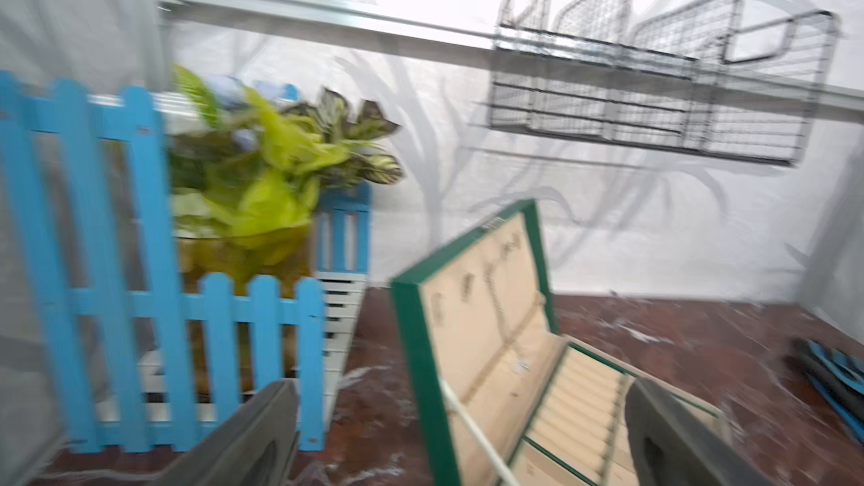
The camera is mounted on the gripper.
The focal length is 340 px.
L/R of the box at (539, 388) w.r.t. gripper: Right
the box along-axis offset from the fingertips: 17 cm
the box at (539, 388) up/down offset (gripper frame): Down 23 cm
